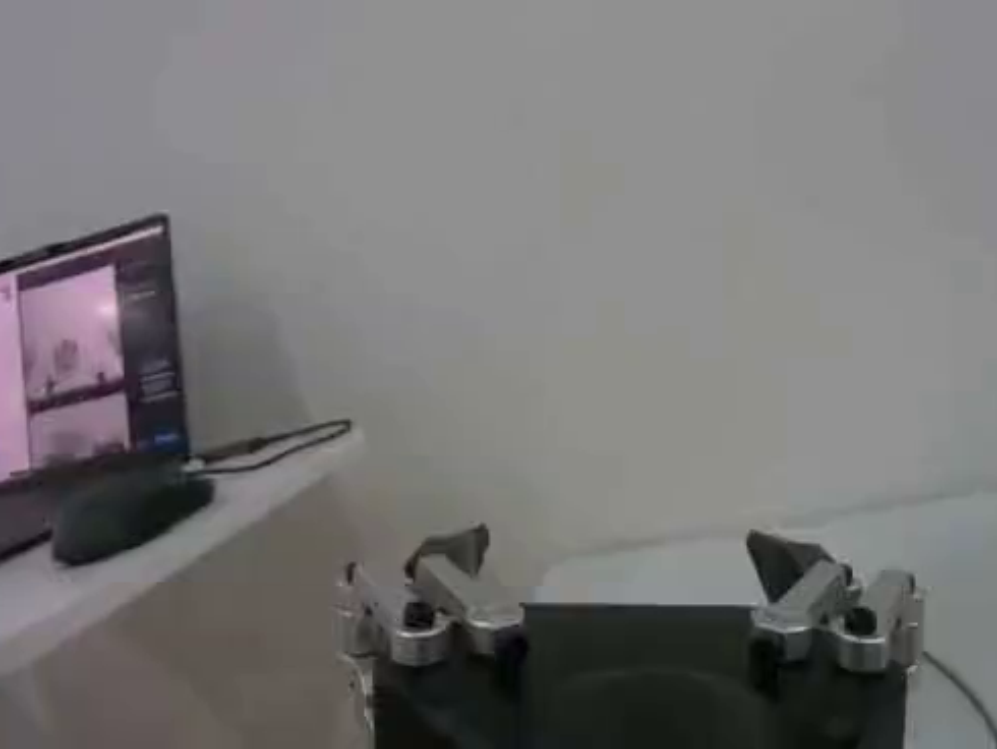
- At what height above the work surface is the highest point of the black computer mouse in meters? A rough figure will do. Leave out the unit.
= 0.26
